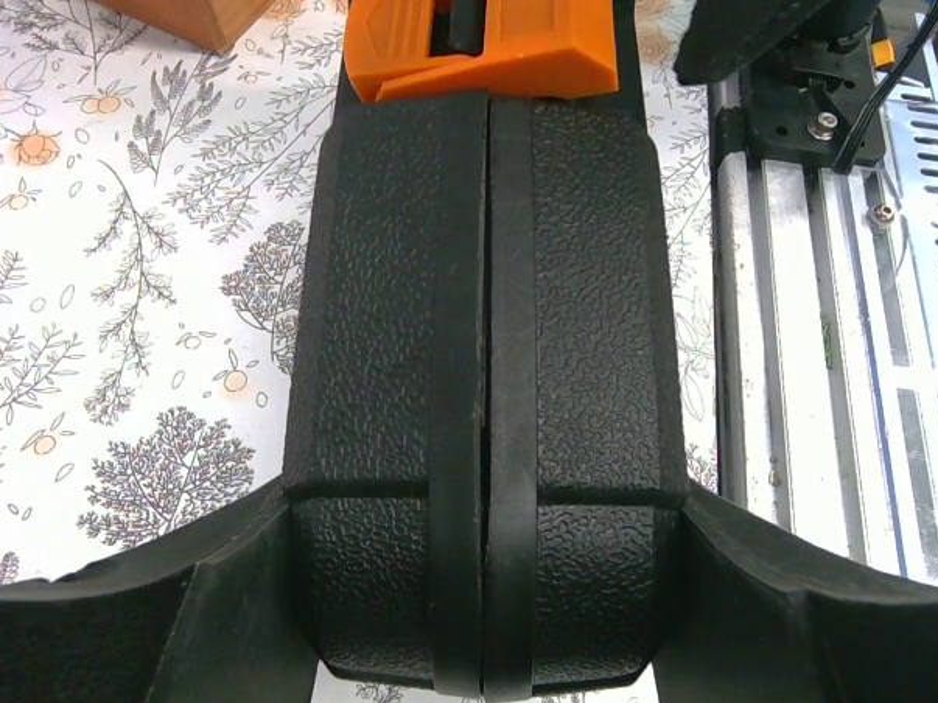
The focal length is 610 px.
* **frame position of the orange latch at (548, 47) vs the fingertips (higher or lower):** higher
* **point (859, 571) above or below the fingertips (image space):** below
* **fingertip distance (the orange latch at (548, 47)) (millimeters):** 90
